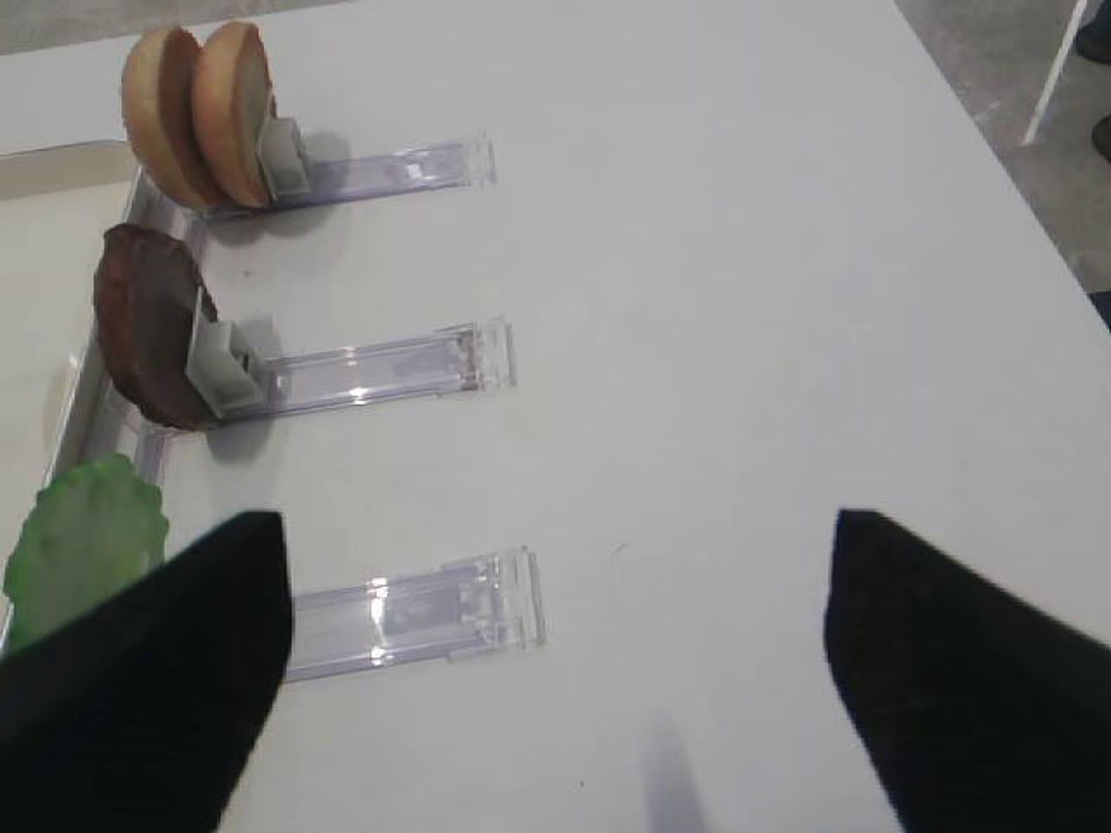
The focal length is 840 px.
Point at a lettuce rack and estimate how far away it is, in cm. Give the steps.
Pixel: (417, 608)
Edges: (404, 576), (419, 662)
Size in pixels = sqrt((419 - 404)^2 + (662 - 576)^2) = 87 px
True size ≈ 3.5 cm
Depth = focal length * true size / size in pixels = 840 * 3.5 / 87 = 33.8 cm
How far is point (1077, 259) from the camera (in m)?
1.46
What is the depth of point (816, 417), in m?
0.37
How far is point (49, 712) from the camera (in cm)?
7.0
